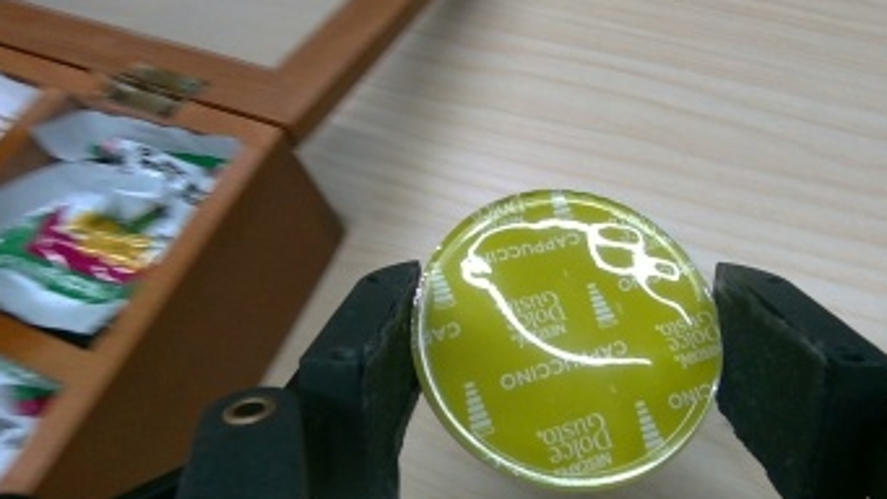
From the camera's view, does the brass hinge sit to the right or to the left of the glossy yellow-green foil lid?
Left.
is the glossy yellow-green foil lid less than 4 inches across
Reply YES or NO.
YES.
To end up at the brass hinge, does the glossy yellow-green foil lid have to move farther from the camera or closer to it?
Farther.
